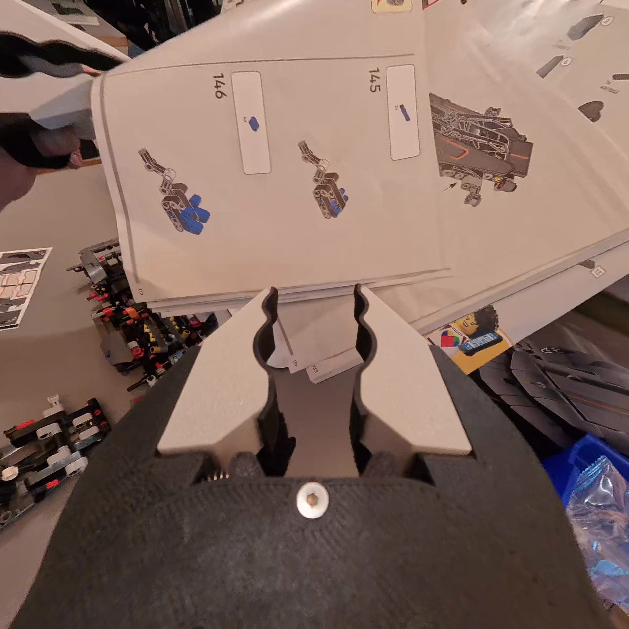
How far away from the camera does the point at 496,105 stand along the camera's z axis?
0.147 meters

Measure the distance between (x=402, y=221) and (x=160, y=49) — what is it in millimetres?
166

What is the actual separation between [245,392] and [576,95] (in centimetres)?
20.5

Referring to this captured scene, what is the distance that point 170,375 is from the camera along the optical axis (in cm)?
8.0

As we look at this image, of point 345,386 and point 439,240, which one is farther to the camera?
point 345,386

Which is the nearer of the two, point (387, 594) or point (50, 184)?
point (387, 594)

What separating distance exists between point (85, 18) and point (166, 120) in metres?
2.320

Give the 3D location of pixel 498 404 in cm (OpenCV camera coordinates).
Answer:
(18.2, 8.9, 26.5)

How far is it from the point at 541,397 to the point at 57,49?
425mm

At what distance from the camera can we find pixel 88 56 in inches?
6.69

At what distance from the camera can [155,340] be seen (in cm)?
30.9

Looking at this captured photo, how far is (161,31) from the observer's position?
3.120 meters

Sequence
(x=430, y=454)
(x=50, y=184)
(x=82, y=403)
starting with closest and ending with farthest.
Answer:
(x=430, y=454)
(x=82, y=403)
(x=50, y=184)

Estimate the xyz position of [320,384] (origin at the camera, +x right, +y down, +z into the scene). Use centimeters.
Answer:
(0.7, 8.5, 32.6)

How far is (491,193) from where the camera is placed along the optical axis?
14.3 cm

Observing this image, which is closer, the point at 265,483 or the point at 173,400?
the point at 265,483

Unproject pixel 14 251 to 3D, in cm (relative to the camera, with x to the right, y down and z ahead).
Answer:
(-46.3, -9.7, 41.6)

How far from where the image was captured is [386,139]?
15.8 centimetres

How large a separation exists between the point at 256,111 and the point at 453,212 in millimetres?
130

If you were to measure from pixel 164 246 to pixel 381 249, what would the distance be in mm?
123

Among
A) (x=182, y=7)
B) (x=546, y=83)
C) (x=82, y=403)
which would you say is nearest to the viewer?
(x=546, y=83)

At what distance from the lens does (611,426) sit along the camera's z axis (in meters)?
0.196

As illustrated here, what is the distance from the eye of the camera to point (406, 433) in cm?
6.5
